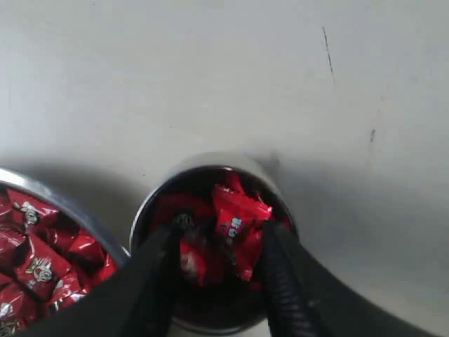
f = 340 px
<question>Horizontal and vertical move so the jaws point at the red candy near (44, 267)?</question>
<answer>left 0.097m; down 0.053m</answer>
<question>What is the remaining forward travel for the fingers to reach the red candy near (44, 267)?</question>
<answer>approximately 0.057m</answer>
